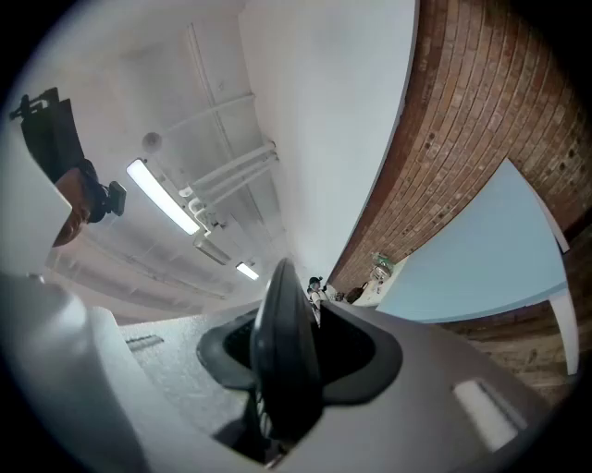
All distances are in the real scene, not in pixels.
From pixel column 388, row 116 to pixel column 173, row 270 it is 3870 mm.
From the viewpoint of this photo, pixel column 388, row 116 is 580 mm away.
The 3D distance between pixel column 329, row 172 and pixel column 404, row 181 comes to 664 mm.
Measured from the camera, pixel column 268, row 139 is 1655 mm away.
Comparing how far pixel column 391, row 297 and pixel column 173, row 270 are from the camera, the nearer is pixel column 391, row 297.
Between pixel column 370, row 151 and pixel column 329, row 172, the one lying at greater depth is pixel column 329, row 172.
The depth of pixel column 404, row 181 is 870 mm.
